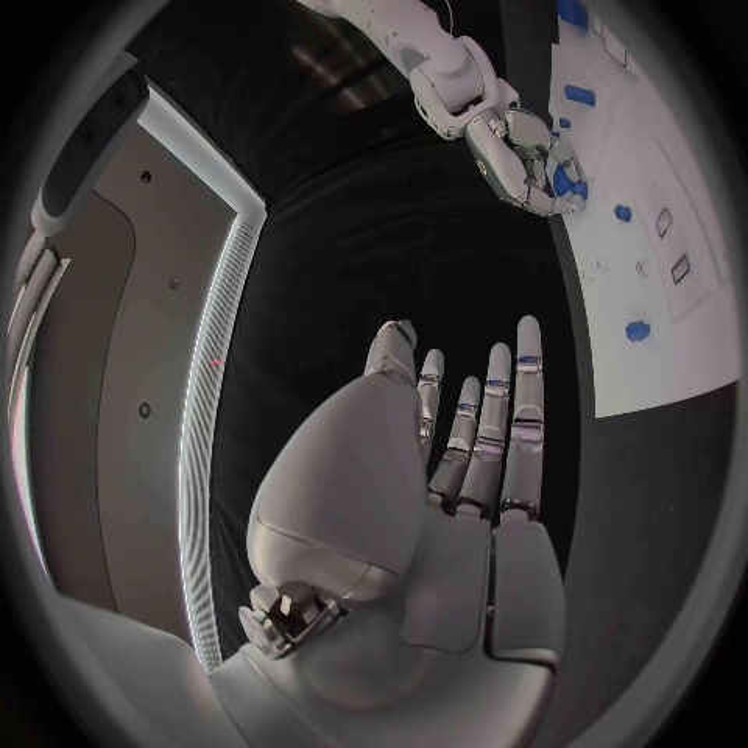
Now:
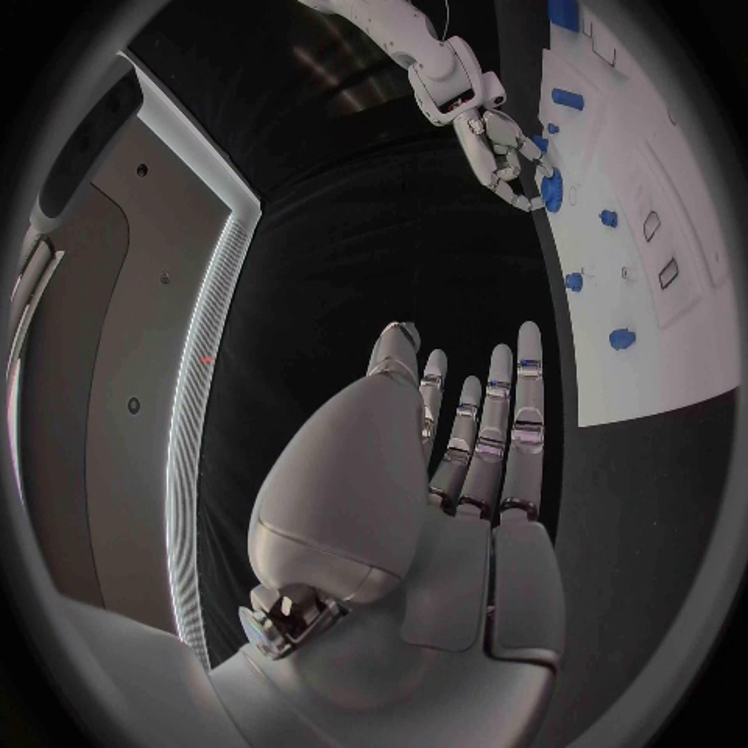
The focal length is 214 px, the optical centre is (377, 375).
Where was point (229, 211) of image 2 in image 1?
[235, 213]
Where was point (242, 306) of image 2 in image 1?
[250, 308]
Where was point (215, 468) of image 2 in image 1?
[228, 470]
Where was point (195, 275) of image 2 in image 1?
[202, 279]
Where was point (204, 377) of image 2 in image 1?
[215, 380]
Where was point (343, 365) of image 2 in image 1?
[353, 367]
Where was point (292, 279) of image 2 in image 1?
[300, 279]
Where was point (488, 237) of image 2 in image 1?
[497, 230]
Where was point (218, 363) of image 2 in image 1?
[228, 366]
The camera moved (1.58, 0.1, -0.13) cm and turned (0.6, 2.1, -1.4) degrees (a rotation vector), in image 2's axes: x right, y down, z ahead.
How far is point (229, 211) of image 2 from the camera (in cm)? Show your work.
In image 1: (235, 213)
Lens distortion: too large to triangulate
Estimated depth ≈ 109.6 cm
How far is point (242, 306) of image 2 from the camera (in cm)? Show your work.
In image 1: (250, 308)
Lens distortion: too large to triangulate
Estimated depth ≈ 107.0 cm
